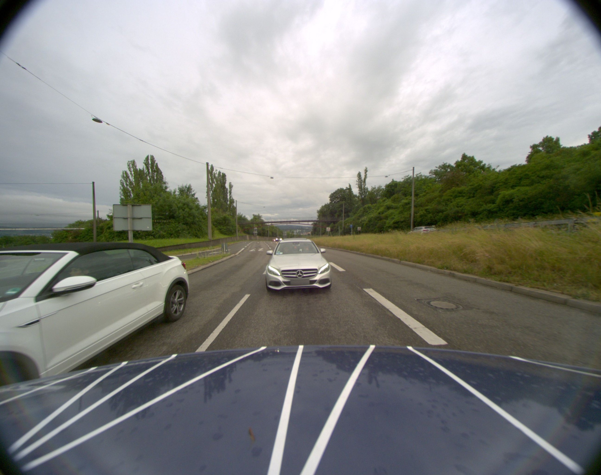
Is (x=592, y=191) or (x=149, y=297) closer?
(x=149, y=297)

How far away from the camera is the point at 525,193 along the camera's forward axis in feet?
70.8

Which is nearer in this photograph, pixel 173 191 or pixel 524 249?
pixel 524 249

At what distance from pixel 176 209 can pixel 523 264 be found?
34.7 meters

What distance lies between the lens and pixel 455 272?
727 centimetres

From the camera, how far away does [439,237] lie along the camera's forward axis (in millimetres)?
10819

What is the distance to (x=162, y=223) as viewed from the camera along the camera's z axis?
98.9 feet

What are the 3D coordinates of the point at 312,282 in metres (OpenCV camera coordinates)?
(0.27, 1.07, 5.32)

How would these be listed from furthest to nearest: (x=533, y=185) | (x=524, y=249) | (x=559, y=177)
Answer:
1. (x=533, y=185)
2. (x=559, y=177)
3. (x=524, y=249)

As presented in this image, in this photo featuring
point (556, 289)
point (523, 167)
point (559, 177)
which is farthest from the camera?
point (523, 167)

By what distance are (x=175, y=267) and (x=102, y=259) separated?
1.61 meters

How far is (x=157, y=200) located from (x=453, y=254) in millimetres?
33639

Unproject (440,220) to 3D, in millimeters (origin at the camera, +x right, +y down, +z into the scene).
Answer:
(20410, -2805, 30968)

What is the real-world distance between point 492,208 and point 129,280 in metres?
32.6

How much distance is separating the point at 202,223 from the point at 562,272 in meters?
36.7

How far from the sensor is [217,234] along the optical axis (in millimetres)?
45101

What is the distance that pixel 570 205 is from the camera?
17814 mm

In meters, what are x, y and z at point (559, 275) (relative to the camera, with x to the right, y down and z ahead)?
(6.21, 0.86, 5.08)

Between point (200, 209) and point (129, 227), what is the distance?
2374cm

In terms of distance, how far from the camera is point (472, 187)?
30.0 m

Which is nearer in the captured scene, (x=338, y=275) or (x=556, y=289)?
(x=556, y=289)

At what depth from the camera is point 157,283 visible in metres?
3.50

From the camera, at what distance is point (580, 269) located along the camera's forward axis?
488 centimetres
